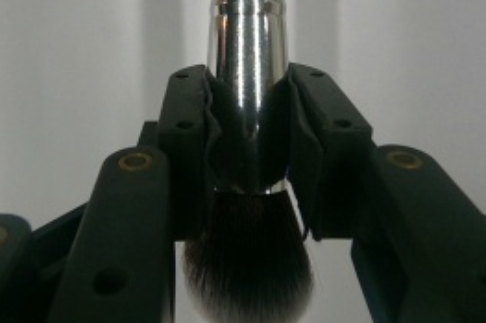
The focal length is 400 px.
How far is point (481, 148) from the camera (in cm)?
18.8
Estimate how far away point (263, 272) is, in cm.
8.5
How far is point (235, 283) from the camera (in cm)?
8.4
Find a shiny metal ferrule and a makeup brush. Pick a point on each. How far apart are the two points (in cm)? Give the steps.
Shiny metal ferrule: at (246, 61), depth ≈ 8.6 cm
Makeup brush: at (246, 264), depth ≈ 8.6 cm
Difference in the image plane ≈ 4.3 cm
Depth difference = 8.6 − 8.6 = 0.0 cm
Straight-line distance = √(difference in the image plane² + depth difference²) = √(4.3² + 0.0²) = 4.3 cm
